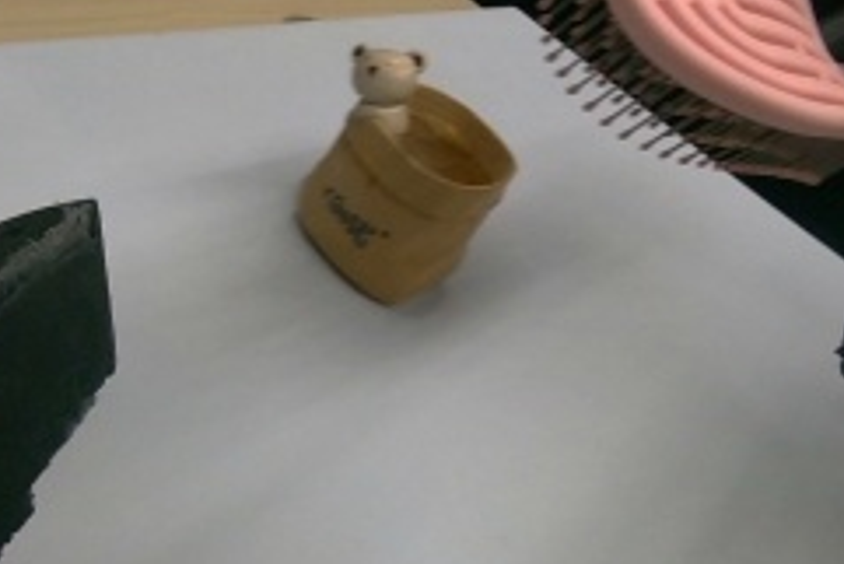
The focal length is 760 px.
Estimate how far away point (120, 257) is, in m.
0.314
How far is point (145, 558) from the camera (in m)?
0.229
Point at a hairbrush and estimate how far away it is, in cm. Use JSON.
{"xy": [719, 29], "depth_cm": 17.6}
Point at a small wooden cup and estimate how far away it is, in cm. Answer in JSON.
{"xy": [407, 190], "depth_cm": 32.0}
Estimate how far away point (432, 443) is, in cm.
30.7
